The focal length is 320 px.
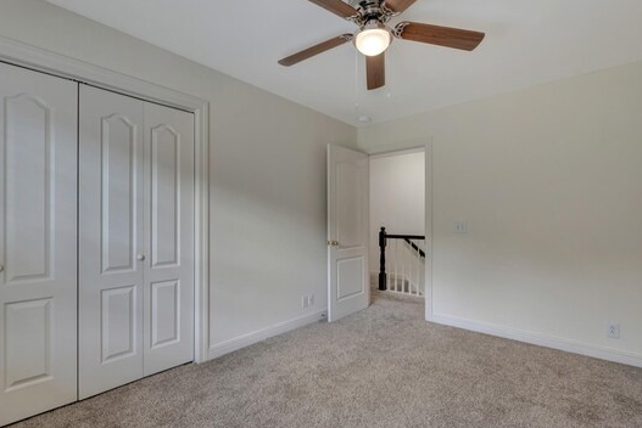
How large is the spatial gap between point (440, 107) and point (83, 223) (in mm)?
3450

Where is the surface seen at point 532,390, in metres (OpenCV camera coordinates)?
(1.44, 1.21, 2.20)

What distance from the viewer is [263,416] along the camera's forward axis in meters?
1.89

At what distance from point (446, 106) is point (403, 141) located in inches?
23.3

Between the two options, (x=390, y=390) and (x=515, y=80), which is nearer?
(x=390, y=390)

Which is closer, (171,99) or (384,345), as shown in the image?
(171,99)

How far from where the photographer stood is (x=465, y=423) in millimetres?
1841

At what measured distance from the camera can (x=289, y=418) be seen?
6.14ft

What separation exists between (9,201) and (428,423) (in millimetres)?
2683

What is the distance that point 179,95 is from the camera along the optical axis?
8.11 feet

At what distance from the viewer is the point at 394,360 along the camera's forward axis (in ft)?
8.74

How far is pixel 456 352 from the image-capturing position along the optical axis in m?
2.84

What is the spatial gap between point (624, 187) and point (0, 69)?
4331mm

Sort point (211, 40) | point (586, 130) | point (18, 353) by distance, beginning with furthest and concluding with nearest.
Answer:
1. point (586, 130)
2. point (211, 40)
3. point (18, 353)

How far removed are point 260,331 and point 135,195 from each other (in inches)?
64.4

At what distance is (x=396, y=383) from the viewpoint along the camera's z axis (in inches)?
90.1

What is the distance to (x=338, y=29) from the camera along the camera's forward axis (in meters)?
2.17

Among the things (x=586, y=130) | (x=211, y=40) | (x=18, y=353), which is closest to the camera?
(x=18, y=353)

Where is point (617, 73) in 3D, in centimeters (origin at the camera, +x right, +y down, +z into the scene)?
(239, -114, 265)

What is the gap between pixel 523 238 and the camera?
308cm

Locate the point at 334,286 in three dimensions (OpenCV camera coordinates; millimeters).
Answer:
(150, 833, 3679)

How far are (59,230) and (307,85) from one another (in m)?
2.25

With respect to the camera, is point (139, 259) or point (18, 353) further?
point (139, 259)
